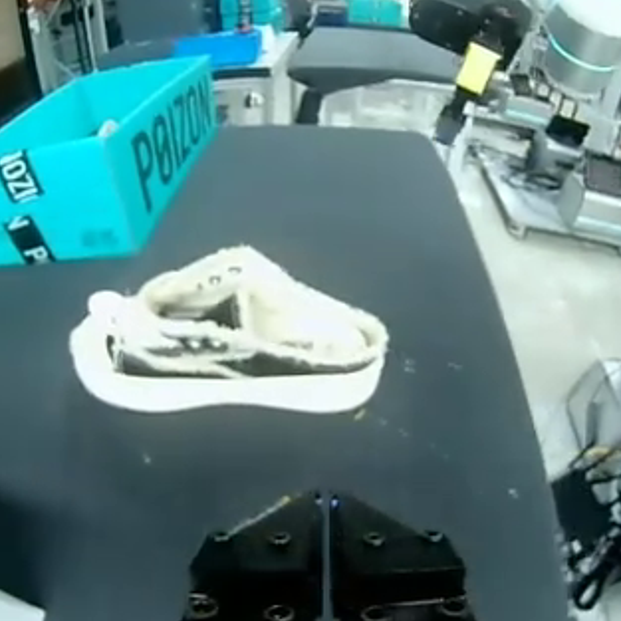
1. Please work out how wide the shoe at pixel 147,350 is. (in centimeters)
11.9 centimeters
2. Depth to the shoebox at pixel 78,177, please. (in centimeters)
36.7 centimeters
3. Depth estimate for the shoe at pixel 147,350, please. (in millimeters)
287 millimeters
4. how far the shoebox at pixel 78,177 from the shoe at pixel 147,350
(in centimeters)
24.1 centimeters
